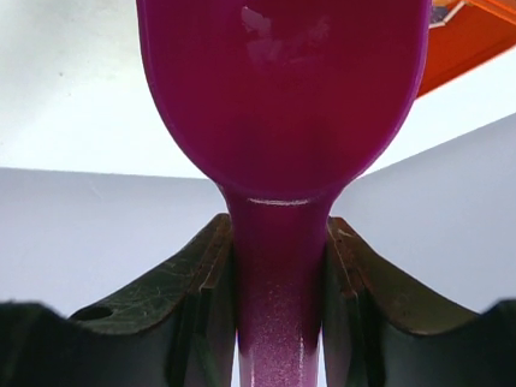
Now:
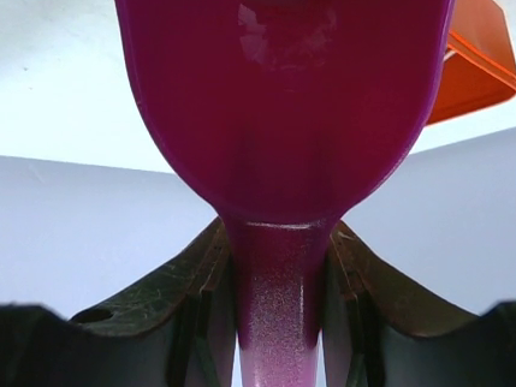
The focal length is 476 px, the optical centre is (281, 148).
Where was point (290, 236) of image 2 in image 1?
moved
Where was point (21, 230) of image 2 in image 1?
[83, 241]
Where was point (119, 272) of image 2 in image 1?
hidden
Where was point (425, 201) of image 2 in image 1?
[477, 184]
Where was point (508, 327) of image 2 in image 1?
on the gripper
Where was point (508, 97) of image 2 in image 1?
out of view
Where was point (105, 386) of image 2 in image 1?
on the gripper
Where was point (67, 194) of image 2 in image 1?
[123, 206]
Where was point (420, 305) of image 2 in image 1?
on the gripper
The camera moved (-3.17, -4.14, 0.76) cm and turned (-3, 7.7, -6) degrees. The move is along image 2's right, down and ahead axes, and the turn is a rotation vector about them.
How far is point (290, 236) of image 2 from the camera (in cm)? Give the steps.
Same point in image 1: it moved, so can't triangulate
Estimated depth ≈ 9.7 cm
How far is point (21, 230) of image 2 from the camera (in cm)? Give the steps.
Same point in image 1: (83, 241)
Lens distortion: small
With the camera's turn undone = (83, 241) rotated by (3, -7.7, 6) degrees = (-3, 195)
Shift in y = 195 - 230 = -35 px
Pixels from centre = 195 - 148 = 47 px
Depth = (focal length · move down - pixels from centre · move ahead) / shift = (476 · (-4.14) - 47 · 0.76) / (-35) = (-1970.64 - 35.72) / (-35) = -2006.36 / (-35) = 57.3 cm
